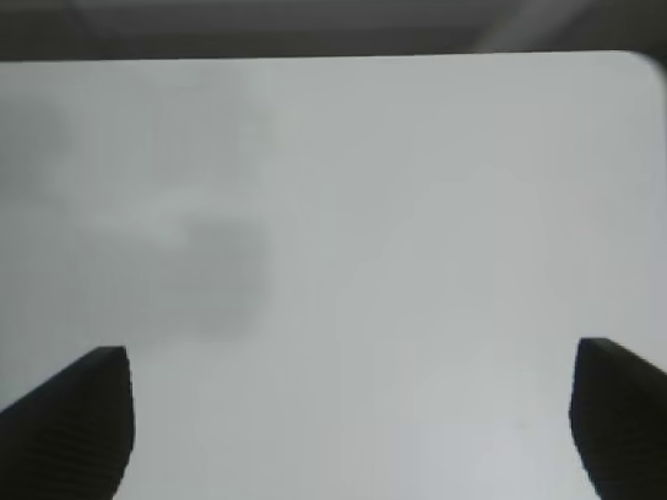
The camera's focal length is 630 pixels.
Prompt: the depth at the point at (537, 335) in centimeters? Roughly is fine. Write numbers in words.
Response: Thirty-four centimetres.

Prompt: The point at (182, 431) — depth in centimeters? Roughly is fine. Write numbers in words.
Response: Thirty-two centimetres.

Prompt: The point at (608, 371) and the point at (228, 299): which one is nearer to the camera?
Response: The point at (608, 371).

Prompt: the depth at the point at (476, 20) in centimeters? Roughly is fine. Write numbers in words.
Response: Forty-five centimetres.

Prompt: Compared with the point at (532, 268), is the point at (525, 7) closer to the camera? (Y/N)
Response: N.

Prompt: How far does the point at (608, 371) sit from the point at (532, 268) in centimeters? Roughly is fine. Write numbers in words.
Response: Twenty-five centimetres.

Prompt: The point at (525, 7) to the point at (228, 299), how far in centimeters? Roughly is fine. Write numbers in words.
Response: Twenty-nine centimetres.

